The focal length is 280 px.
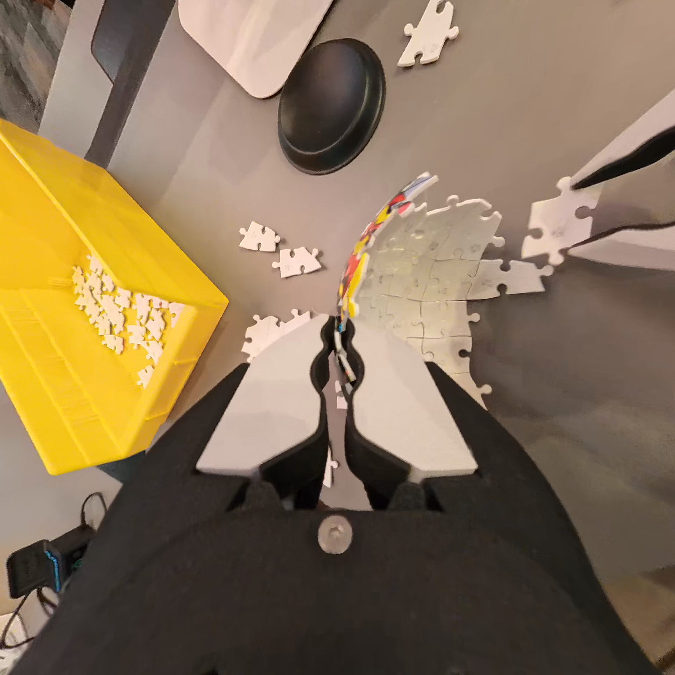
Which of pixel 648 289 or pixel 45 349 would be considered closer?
pixel 648 289

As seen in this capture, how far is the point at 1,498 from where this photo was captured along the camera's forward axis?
0.68 metres

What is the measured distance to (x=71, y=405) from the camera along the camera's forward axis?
30.1 cm

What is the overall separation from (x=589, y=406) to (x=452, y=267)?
110mm

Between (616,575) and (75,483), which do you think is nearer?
(616,575)

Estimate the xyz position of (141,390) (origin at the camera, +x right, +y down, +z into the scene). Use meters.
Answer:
(-0.245, 0.066, 0.354)

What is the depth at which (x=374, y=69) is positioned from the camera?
0.629 feet

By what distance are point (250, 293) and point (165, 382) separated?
0.369 ft

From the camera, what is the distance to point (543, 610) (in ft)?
0.13

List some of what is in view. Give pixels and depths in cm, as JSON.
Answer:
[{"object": "yellow bin", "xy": [91, 291], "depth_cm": 38.2}, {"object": "shell", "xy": [419, 263], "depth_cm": 17.1}]

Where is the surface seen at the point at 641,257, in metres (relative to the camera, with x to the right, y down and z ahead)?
(0.112, -0.029, 0.104)

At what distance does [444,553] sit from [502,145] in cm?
21.0

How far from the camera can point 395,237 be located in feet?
0.50

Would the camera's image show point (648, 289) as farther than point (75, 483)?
No

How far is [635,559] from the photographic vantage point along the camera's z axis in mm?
157

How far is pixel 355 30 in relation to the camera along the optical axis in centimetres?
20.2

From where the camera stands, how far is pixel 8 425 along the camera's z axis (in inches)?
24.09

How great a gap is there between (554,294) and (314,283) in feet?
0.53
